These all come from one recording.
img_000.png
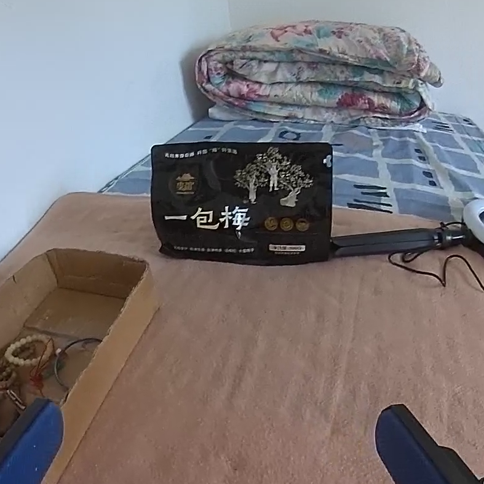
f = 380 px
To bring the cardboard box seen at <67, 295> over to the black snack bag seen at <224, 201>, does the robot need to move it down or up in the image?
up
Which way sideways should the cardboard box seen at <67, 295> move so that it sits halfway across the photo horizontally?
right
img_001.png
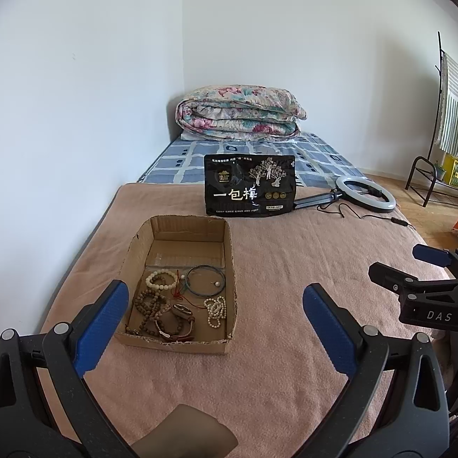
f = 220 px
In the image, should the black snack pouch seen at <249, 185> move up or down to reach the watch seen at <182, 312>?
down
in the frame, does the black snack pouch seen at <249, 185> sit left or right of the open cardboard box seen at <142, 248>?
right
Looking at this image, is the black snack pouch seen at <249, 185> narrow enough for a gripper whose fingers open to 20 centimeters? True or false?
true
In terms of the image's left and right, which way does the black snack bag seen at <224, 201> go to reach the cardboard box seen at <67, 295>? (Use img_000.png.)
left
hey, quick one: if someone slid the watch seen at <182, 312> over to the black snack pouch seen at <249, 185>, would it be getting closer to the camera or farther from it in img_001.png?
farther
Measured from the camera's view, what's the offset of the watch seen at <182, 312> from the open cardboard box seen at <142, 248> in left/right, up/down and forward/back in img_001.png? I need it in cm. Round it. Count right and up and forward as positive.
(9, -8, -11)
